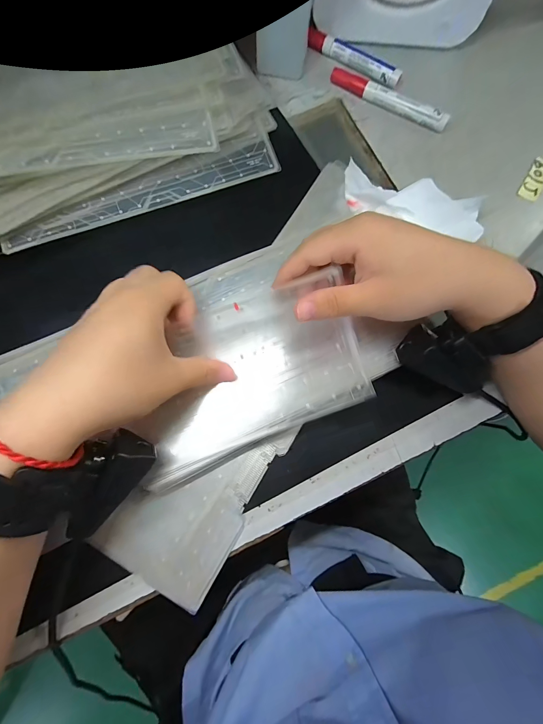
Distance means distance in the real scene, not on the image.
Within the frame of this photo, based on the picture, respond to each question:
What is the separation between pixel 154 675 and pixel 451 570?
17.26 inches

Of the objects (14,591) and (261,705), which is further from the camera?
(261,705)

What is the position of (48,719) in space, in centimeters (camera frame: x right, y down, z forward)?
(-67.0, 107.1, 91.3)

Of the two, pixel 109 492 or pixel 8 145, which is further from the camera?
pixel 8 145

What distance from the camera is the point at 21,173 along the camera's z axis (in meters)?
0.264

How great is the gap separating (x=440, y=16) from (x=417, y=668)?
63.6 cm

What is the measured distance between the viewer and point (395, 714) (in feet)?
0.710

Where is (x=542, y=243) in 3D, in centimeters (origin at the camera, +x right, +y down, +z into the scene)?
(27.9, -12.2, 31.3)

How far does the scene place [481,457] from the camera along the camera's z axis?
1.043m

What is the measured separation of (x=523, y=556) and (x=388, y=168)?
1.304 metres

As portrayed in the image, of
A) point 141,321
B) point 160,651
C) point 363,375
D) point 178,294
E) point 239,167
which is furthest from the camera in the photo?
point 160,651

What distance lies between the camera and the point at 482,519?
3.508 ft

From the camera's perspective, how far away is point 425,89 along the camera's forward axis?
0.371m

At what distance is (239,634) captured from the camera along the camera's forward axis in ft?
1.178

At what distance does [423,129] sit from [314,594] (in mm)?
517

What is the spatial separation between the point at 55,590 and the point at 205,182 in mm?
365

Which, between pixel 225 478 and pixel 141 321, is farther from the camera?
pixel 225 478

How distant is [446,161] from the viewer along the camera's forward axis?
0.334 m

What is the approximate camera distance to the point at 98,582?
23.6 centimetres

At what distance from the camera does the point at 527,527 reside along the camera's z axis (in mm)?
994

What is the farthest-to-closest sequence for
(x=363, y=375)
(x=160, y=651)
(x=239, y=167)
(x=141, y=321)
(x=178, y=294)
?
(x=160, y=651) → (x=239, y=167) → (x=363, y=375) → (x=178, y=294) → (x=141, y=321)

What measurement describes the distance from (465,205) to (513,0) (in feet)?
1.122

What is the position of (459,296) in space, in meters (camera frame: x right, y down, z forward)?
(0.121, -0.042, 0.197)
